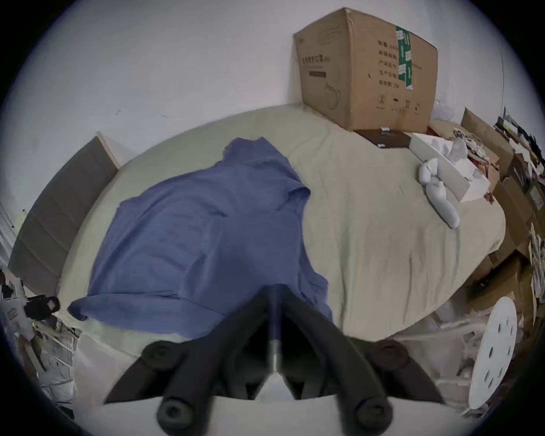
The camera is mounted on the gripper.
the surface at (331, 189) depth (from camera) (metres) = 0.332
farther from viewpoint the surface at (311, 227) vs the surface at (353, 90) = surface at (353, 90)
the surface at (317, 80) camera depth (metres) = 0.597
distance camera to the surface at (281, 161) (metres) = 0.405
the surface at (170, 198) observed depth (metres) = 0.409
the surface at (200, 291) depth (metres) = 0.226
